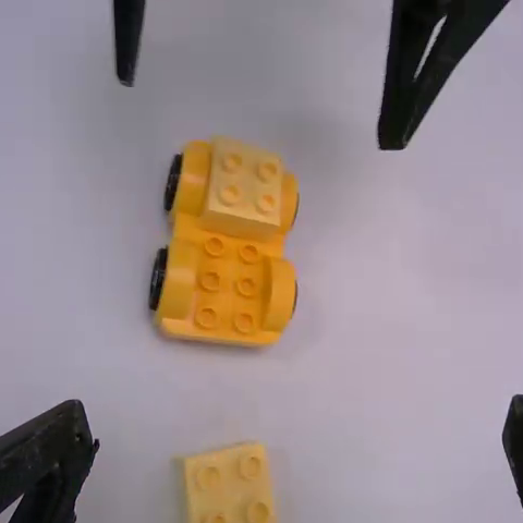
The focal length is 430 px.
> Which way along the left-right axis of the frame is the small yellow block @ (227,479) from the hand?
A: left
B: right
A
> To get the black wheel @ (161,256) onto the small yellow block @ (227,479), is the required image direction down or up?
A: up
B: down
B
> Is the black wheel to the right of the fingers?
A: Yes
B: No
B
